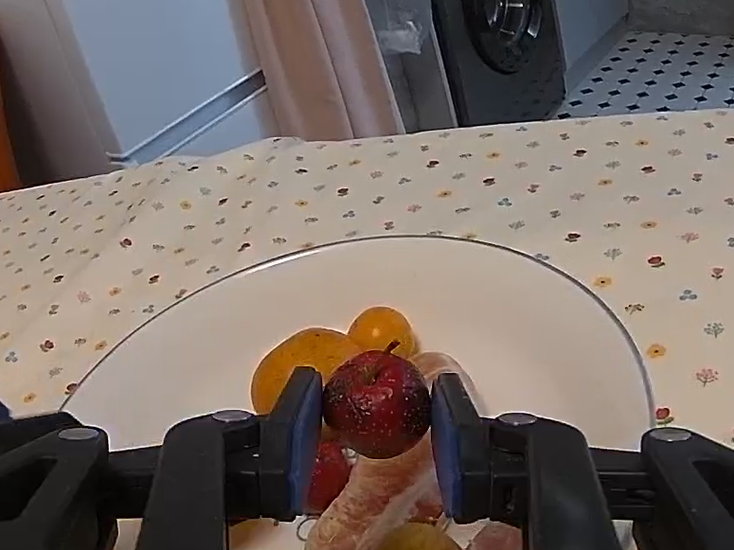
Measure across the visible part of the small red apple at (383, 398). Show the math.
Physical span ≈ 2.0 cm
Edge pixels: (337, 436), (418, 371)
Span in pixels = √((418 − 337)² + (436 − 371)²) = 104 px
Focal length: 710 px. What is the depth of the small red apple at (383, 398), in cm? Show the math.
Depth = focal length × physical span / span in pixels = 710 × 2.0 / 104 = 13.7 cm
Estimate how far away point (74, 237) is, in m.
0.470
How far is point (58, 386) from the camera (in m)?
0.322
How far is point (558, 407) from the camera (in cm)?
21.5
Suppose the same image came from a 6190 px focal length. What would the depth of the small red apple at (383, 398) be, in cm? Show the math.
Depth = focal length × physical span / span in pixels = 6190 × 2.0 / 104 = 119.0 cm
